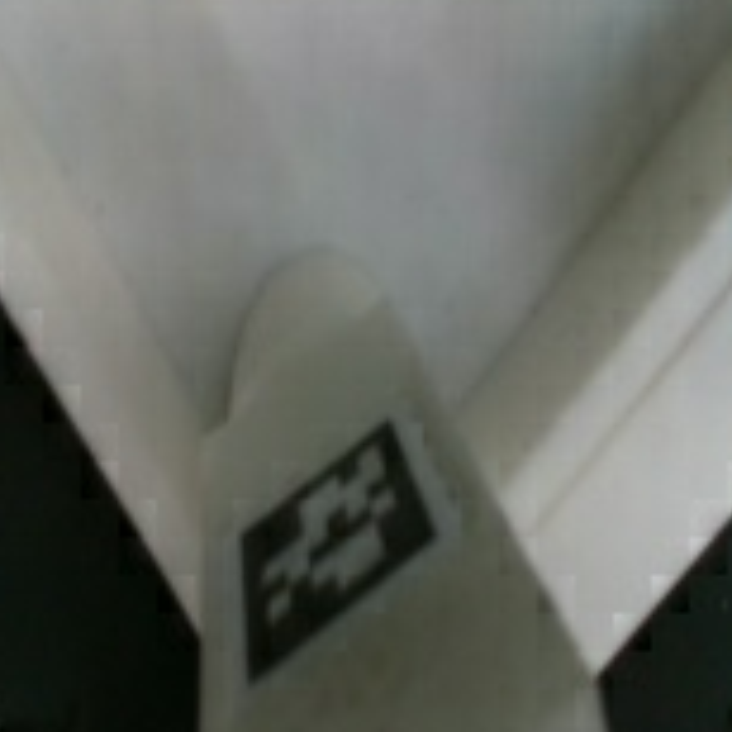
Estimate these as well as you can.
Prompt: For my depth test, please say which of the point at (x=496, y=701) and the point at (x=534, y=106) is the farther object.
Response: the point at (x=534, y=106)

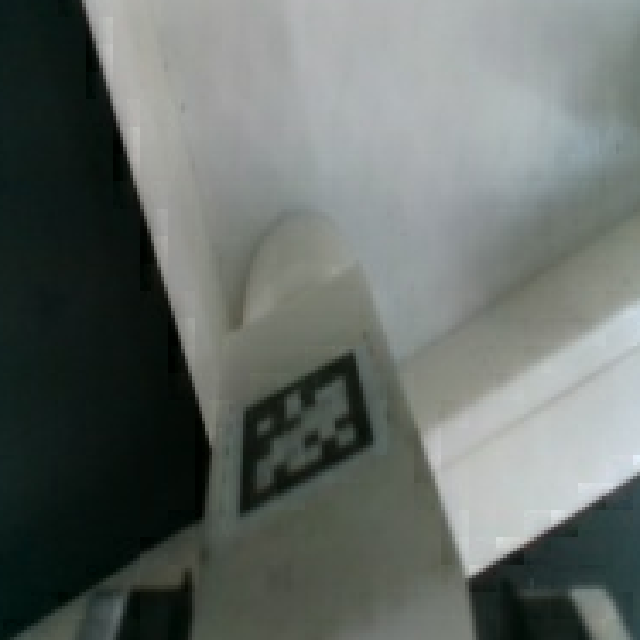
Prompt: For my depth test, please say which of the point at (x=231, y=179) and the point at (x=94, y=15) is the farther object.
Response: the point at (x=231, y=179)

